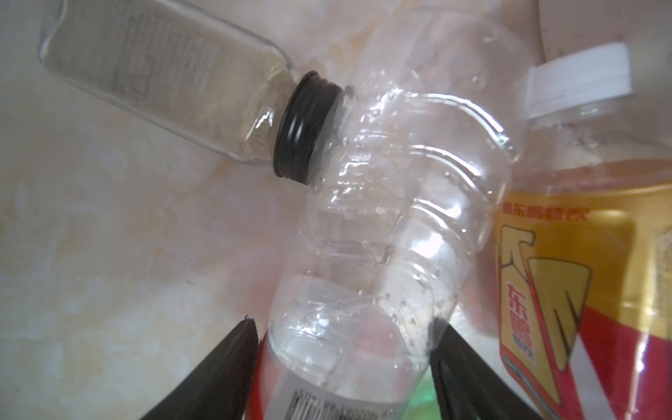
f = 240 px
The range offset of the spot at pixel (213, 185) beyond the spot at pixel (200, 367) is 0.05 metres.
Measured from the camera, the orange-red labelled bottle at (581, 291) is 0.08 metres away.
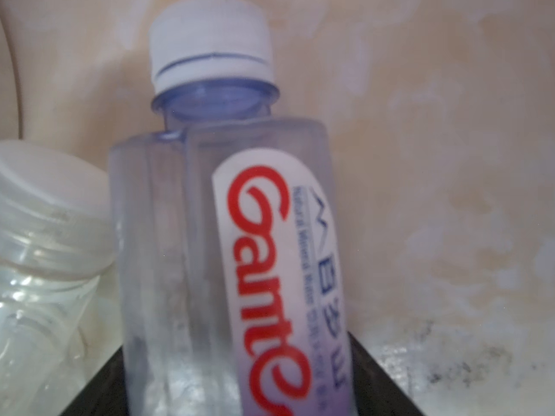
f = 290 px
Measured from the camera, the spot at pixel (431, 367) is 0.11 metres away.
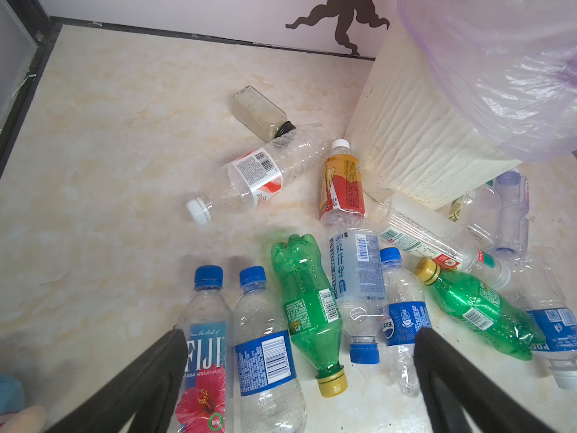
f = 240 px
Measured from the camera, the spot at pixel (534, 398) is 0.32 metres away.
